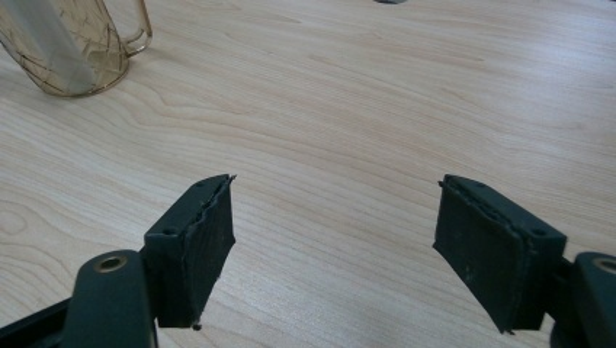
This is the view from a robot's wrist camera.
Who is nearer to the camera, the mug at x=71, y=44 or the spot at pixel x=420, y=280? the spot at pixel x=420, y=280
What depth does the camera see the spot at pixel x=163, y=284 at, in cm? 6.8 cm
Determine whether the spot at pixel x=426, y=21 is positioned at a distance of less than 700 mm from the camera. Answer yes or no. yes
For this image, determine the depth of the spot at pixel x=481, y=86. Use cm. 25.0 cm
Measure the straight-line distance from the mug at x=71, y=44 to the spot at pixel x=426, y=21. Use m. 0.308 m
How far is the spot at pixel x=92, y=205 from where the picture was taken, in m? 0.184 m
